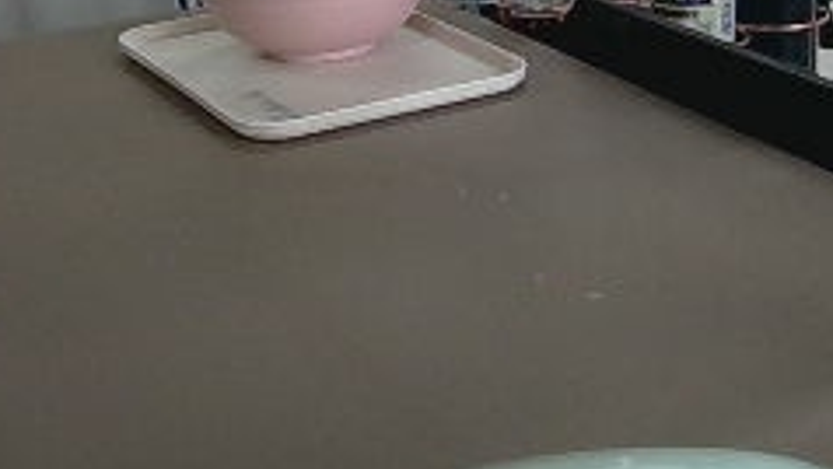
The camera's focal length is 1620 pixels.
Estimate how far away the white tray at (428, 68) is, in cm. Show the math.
True size ≈ 25.8 cm
Edges: (162, 77), (519, 77)
Apparent size = 519 - 162 = 357 px
Depth = focal length * true size / apparent size = 1620 * 25.8 / 357 = 117.1 cm
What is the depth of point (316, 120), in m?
1.053
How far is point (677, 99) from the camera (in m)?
1.084
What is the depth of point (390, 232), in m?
0.887
